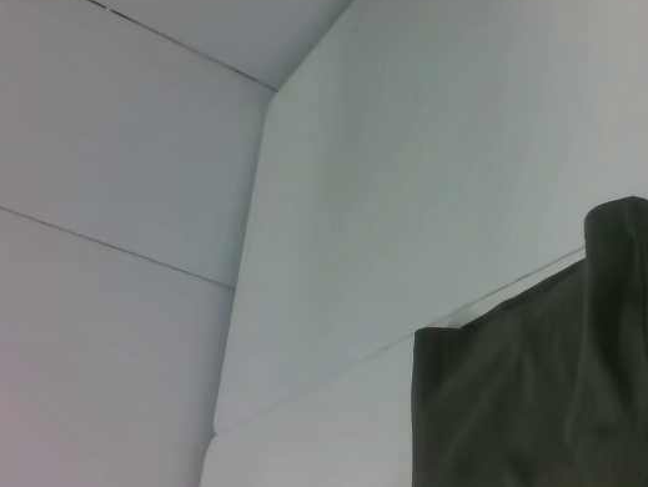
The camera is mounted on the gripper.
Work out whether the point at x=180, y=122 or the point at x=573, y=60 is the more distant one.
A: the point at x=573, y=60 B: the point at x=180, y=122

B

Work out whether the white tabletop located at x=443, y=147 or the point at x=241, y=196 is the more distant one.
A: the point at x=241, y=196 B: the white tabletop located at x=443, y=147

A

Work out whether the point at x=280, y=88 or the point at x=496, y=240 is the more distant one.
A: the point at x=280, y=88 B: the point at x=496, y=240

A

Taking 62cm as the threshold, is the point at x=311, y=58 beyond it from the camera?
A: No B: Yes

B

